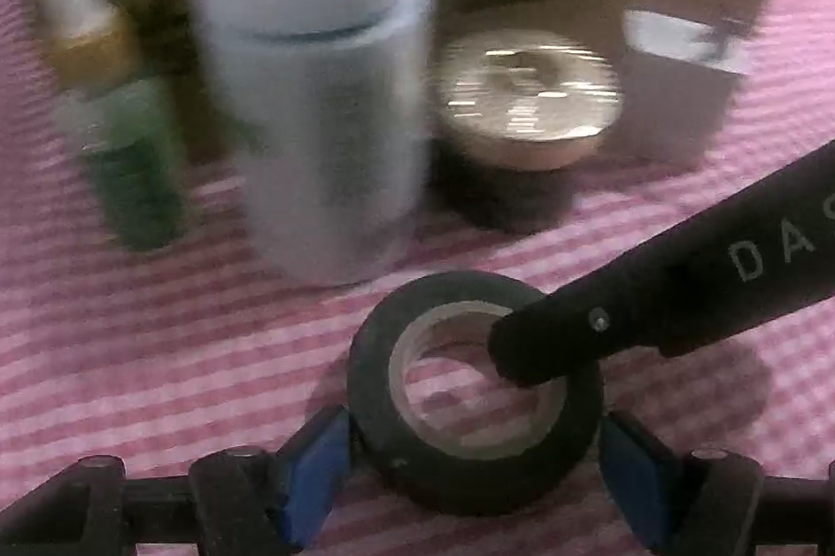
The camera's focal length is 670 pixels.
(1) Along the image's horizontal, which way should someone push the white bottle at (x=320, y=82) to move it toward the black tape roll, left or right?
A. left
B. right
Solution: B.
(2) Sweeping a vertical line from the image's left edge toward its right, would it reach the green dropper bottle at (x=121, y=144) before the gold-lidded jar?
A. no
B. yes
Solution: B.
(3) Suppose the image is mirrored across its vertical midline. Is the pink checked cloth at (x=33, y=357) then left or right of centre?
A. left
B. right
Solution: B.
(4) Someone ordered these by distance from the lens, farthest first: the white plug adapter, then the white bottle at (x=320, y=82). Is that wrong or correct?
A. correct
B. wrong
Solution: A.
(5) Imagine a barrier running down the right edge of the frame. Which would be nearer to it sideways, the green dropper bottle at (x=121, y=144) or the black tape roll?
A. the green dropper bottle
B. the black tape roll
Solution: B.
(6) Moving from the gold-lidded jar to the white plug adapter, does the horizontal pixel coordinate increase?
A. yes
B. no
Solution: A.
